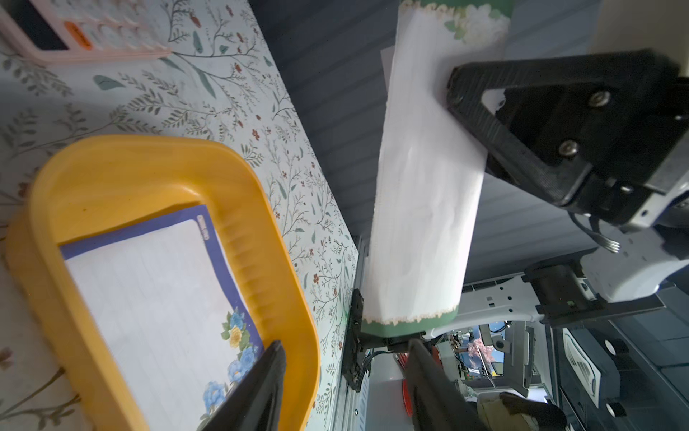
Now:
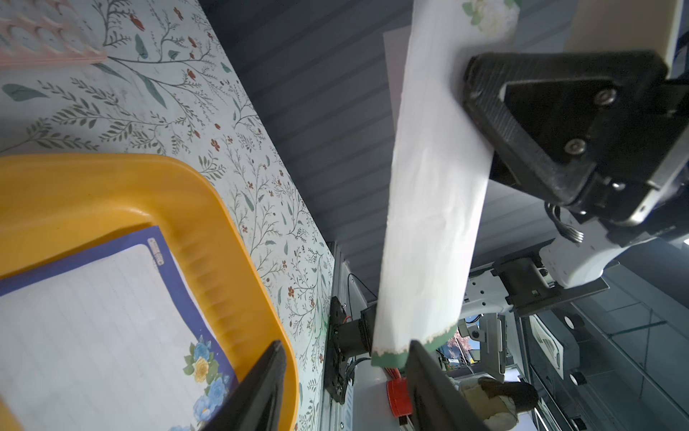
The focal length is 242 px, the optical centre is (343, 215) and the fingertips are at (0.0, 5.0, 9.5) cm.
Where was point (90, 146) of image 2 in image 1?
[155, 130]
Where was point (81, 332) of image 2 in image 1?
[145, 288]
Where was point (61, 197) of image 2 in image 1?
[134, 173]
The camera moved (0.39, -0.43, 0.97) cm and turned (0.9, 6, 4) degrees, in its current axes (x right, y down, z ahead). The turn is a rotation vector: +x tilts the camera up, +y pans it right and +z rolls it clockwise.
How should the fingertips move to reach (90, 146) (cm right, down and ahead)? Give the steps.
In image 1: (155, 130)
Lens distortion: small
With the camera's turn undone = (155, 130) rotated by (-0.9, -6, -4) degrees = (106, 142)
Shift in x = 106 − 90 = 16 px
Pixels from centre = 106 − 343 = -237 px
Depth = (focal length × move right − pixels from centre × move ahead) ÷ shift = (242 × 0.39 − (-237) × 0.97) ÷ 16 = (94.38 − (-229.89)) ÷ 16 = 324.27 ÷ 16 = 20.3 cm
Right of the camera ≈ -21.3 cm
Down from the camera ≈ -5.5 cm
From the fingertips = (right, down, depth) − fingertips = (-21.3, -5.5, 20.3) − (0.0, 5.0, 9.5) = (-21.3, -10.5, 10.8) cm
Would the fingertips close on that exact spot? no
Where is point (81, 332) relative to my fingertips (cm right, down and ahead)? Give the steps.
In image 1: (145, 288)
Lens distortion: small
With the camera's turn undone = (145, 288) rotated by (-0.9, -6, -4) degrees = (104, 316)
Shift in x = 104 − 81 = 23 px
Pixels from centre = 104 − 343 = -239 px
Depth = (focal length × move right − pixels from centre × move ahead) ÷ shift = (242 × 0.39 − (-239) × 0.97) ÷ 23 = (94.38 − (-231.83)) ÷ 23 = 326.21 ÷ 23 = 14.2 cm
Right of the camera ≈ -15.5 cm
Down from the camera ≈ 6.4 cm
From the fingertips = (right, down, depth) − fingertips = (-15.5, 6.4, 14.2) − (0.0, 5.0, 9.5) = (-15.5, 1.4, 4.7) cm
Would the fingertips close on that exact spot? no
